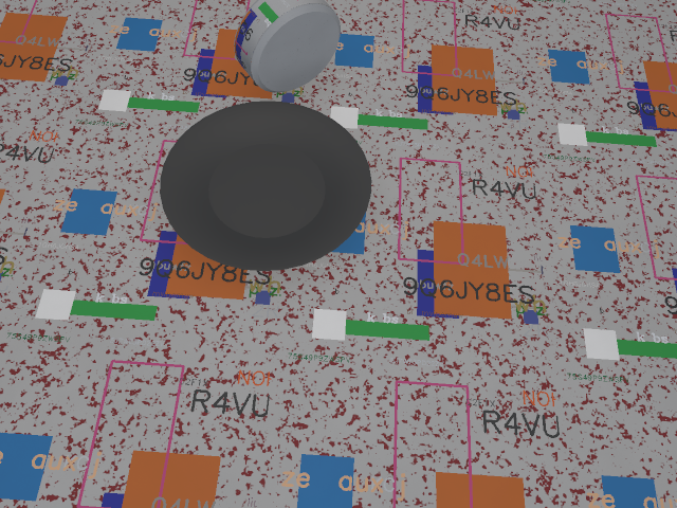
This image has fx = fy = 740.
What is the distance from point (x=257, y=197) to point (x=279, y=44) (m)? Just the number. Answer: 0.12
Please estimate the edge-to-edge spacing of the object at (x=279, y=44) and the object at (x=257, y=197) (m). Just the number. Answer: 0.01
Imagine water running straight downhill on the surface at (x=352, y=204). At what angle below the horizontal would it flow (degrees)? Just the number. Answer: 16
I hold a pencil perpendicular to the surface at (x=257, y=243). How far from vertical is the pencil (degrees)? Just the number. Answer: 25
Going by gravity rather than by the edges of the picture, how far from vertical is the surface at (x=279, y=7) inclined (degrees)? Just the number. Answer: 76
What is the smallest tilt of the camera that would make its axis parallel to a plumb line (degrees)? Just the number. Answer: 31
